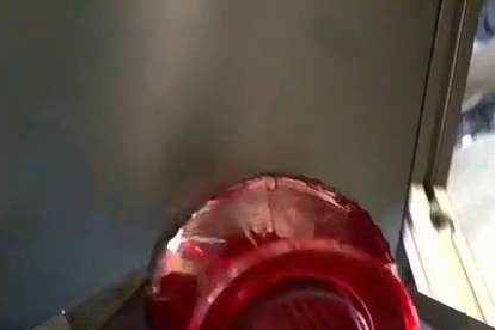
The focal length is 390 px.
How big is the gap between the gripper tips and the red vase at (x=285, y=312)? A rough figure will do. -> Distance is 4 cm.
